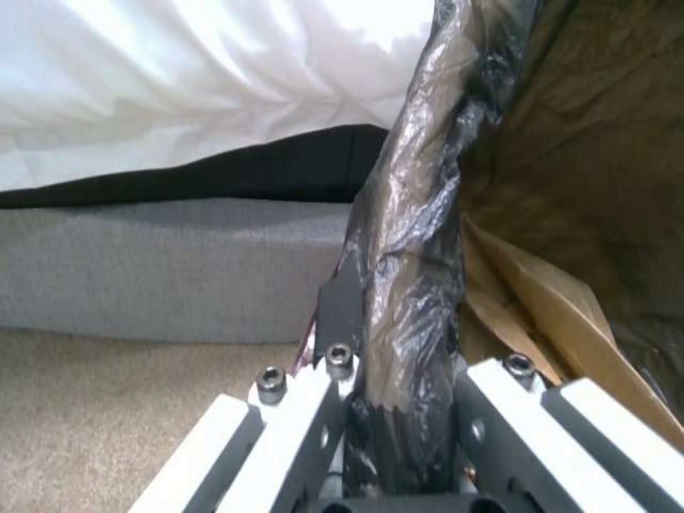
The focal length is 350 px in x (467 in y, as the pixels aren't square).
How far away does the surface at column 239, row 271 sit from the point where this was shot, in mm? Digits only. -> 421
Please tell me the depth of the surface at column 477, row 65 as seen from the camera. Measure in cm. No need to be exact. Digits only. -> 12
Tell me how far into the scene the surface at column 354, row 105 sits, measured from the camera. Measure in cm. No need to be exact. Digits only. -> 27
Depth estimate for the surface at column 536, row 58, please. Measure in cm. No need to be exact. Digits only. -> 16
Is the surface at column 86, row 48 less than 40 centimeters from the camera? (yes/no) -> Yes
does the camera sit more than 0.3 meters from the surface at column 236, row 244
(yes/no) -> Yes
